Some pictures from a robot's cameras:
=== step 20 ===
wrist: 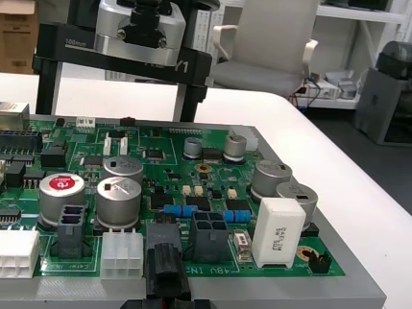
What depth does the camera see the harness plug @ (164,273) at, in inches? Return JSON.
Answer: {"estimate_in": 4.3}
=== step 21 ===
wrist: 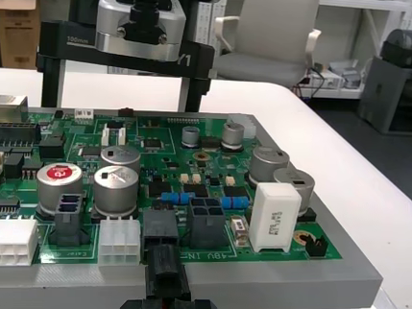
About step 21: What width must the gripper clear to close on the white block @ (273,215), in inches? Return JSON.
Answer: {"estimate_in": 0.6}
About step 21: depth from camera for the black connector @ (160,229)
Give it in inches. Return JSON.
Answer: {"estimate_in": 5.1}
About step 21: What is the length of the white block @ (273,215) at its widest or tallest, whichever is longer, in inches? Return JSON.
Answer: {"estimate_in": 1.0}
